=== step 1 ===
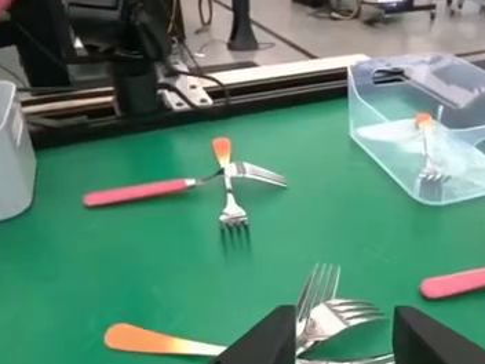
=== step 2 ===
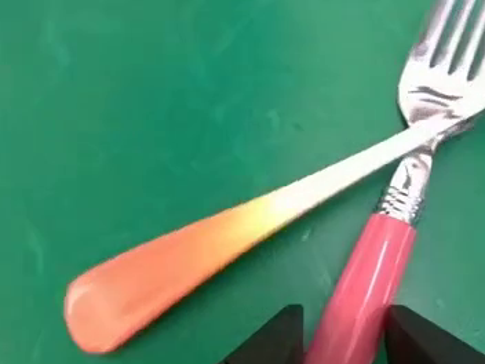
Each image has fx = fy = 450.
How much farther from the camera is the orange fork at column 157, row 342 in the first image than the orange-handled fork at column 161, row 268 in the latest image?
0.187 meters
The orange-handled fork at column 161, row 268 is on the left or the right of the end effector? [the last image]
left
